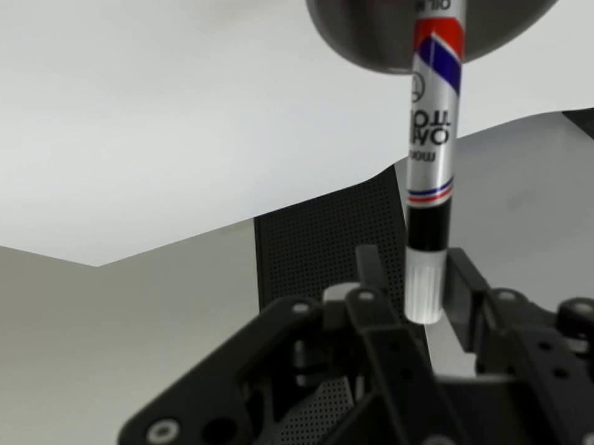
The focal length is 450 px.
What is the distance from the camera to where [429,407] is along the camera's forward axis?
0.075m

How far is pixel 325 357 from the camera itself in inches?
4.71

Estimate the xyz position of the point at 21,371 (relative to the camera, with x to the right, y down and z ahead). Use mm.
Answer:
(-716, 389, 1243)

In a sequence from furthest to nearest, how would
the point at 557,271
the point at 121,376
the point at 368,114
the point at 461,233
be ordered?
the point at 121,376 > the point at 461,233 > the point at 557,271 > the point at 368,114

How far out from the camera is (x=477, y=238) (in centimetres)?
74.8

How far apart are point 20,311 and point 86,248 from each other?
809mm

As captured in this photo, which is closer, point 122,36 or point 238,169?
point 122,36

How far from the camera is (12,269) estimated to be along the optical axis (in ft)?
4.574

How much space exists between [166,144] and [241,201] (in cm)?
15.5

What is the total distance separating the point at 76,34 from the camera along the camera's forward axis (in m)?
0.313

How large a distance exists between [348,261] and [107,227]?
38.7 centimetres

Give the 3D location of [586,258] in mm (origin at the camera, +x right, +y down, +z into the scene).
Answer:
(442, 54, 663)

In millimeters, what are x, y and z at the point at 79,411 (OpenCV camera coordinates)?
(-507, 445, 1104)

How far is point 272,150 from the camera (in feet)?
1.555

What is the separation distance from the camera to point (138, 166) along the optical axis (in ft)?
1.571

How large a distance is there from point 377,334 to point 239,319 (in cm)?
88.8

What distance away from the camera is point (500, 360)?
0.352 ft

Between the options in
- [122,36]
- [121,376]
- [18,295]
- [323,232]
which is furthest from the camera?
[18,295]

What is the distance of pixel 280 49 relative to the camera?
0.341 meters

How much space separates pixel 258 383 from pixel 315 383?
1.14 inches

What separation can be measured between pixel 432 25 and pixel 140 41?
0.247 meters

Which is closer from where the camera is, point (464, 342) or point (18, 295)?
point (464, 342)

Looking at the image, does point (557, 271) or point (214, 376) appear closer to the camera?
point (214, 376)
